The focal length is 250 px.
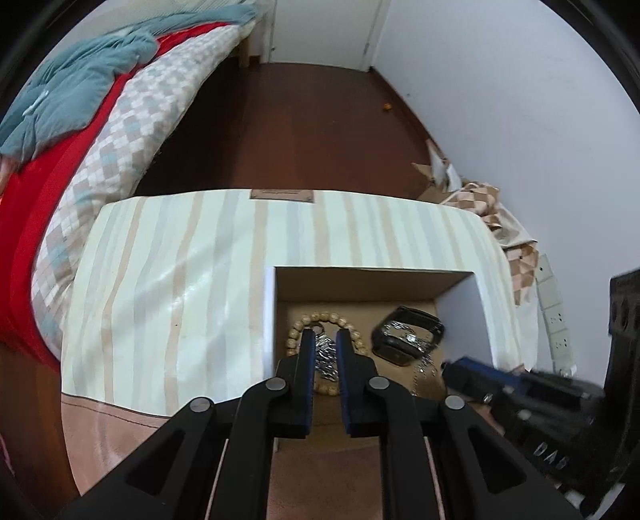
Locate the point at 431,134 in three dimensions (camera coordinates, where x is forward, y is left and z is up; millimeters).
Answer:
(1114, -608, 765)

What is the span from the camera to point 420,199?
759mm

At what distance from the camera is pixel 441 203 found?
669mm

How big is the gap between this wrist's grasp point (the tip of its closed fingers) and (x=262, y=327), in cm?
9.7

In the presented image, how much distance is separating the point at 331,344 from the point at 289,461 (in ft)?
0.378

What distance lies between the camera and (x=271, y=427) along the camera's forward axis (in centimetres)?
6.3

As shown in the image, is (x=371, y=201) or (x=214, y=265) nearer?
(x=214, y=265)

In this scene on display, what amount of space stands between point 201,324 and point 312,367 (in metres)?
0.150

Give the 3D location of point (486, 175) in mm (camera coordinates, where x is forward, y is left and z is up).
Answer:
(801, -686, 405)

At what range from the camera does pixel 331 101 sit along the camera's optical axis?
1240 mm

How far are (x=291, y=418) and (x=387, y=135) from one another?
4.609ft

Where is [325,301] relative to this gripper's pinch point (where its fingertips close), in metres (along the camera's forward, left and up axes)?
(0.097, -0.004, 0.007)

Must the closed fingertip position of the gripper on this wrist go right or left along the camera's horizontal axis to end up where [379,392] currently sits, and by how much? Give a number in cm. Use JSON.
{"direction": "right", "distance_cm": 1.9}

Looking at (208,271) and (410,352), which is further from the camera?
(208,271)

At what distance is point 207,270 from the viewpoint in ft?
0.727

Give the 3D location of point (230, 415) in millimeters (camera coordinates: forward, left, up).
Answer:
(67, 30, -47)

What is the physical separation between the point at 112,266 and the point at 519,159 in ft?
3.677

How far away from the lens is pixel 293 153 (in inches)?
37.76

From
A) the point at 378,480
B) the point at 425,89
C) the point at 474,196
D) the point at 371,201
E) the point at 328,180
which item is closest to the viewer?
the point at 378,480

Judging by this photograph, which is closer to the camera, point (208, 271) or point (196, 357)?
point (196, 357)

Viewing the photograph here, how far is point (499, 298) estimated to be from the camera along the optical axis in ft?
0.889

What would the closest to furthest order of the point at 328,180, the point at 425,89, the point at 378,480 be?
the point at 378,480 < the point at 328,180 < the point at 425,89

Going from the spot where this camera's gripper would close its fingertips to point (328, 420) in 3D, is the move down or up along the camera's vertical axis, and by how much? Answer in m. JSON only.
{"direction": "down", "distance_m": 0.093}

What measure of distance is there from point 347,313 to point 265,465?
187 mm

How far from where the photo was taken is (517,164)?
0.625m

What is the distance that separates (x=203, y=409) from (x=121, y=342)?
0.194 meters

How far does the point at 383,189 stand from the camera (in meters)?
0.966
